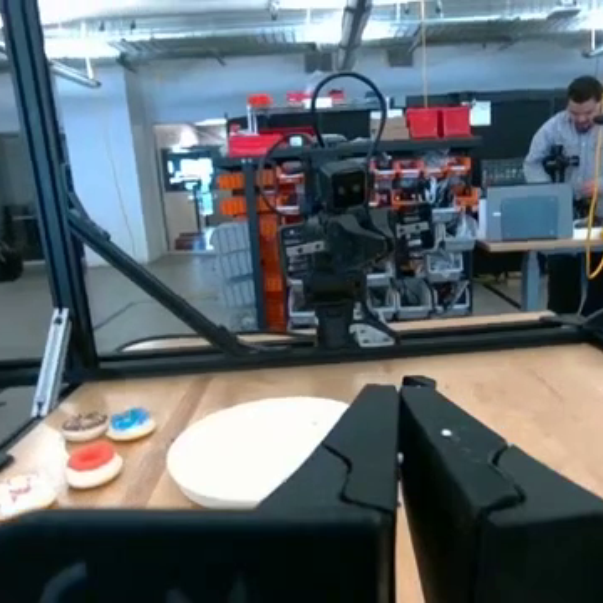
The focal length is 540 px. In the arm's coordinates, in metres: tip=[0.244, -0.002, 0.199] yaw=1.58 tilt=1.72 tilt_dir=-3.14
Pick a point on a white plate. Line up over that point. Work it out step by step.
White plate: at (237, 453)
Where the gripper would land: below the image
Offset right in the image ≈ -0.127 m
Offset up in the image ≈ 0.374 m
Image right, in the arm's axes = (cos(yaw), sin(yaw)) = (cos(1.58), sin(1.58)) = (-0.009, 1.000)
Image up, in the arm's axes = (-sin(yaw), cos(yaw)) = (-1.000, -0.009)
Move = offset right × image right + offset up × image up = -0.127 × (-0.009, 1.000) + 0.374 × (-1.000, -0.009) = (-0.373, -0.130) m
Target = tip + move = (0.244, -0.002) + (-0.373, -0.130) = (-0.129, -0.132) m
Length of the move = √((-0.373)² + (-0.130)²) = 0.395 m
Lined up to begin with (within 0.02 m)? 0.395 ≥ 0.02, so no
